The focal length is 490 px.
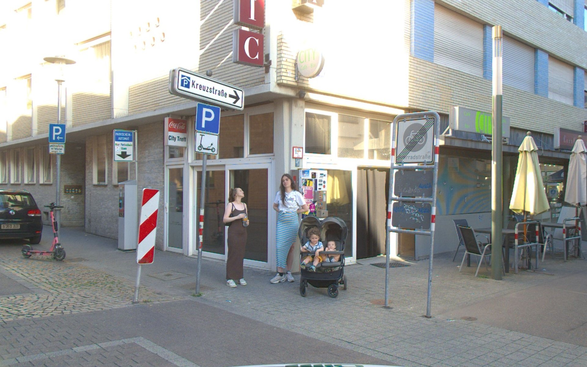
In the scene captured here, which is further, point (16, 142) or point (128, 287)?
point (16, 142)

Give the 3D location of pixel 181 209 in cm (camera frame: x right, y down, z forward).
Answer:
(-281, 66, 1186)

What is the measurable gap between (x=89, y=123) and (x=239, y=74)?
7.38 m

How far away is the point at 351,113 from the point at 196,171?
373 cm

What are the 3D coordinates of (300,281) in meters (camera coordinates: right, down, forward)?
(0.04, 1.65, 8.46)

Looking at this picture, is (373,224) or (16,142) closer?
(373,224)

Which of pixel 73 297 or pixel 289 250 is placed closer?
pixel 73 297

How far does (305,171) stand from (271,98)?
4.65 feet

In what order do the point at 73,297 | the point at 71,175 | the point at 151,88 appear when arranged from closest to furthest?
1. the point at 73,297
2. the point at 151,88
3. the point at 71,175

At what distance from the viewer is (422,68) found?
11.1 metres

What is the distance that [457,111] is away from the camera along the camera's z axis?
10.9m

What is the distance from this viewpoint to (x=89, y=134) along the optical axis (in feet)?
50.1

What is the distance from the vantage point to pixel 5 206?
1319 cm

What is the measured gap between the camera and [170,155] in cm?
1204

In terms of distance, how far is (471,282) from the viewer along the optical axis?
864 centimetres

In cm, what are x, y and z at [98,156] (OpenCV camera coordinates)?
(-652, -76, 1610)

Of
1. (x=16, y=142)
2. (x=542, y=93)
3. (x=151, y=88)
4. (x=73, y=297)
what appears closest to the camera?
(x=73, y=297)

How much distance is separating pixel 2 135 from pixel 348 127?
689 inches

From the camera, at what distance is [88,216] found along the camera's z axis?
19.6 meters

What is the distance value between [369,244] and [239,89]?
4.19m

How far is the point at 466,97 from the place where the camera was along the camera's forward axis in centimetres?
1246

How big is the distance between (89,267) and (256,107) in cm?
468

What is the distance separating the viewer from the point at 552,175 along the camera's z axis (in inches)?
742
